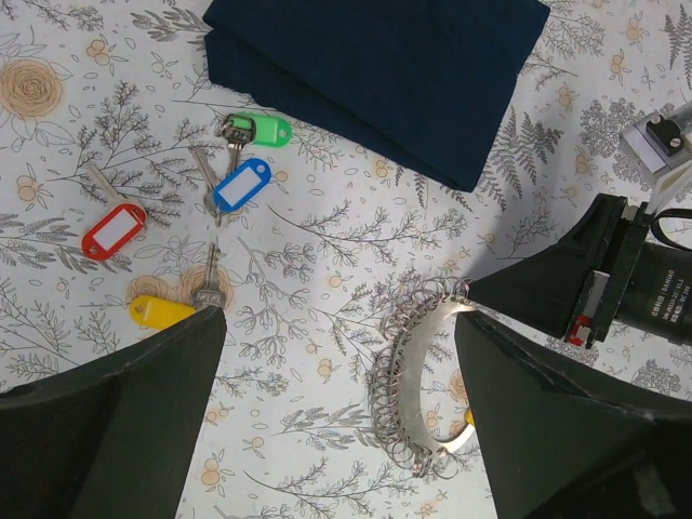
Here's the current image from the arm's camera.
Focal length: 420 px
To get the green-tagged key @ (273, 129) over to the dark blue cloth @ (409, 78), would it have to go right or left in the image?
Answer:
right
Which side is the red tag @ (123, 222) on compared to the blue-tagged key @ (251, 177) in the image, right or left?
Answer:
left
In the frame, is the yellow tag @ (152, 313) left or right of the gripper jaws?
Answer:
left
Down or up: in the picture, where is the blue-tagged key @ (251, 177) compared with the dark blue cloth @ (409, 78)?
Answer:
down
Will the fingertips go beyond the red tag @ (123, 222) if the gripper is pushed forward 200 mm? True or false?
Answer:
true
